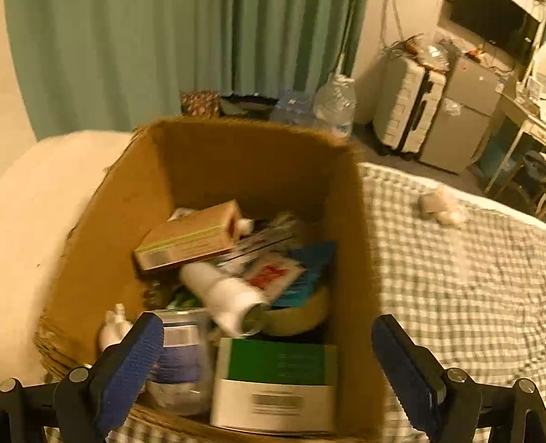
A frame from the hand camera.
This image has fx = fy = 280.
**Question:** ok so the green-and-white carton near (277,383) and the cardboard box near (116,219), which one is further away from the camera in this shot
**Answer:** cardboard box

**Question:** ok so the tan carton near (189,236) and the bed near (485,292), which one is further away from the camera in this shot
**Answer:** bed

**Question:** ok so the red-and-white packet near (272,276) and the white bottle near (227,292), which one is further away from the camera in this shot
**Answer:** red-and-white packet

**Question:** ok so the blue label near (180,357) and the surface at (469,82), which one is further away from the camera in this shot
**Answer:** surface at (469,82)

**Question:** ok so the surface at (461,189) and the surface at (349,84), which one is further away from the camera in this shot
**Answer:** surface at (461,189)

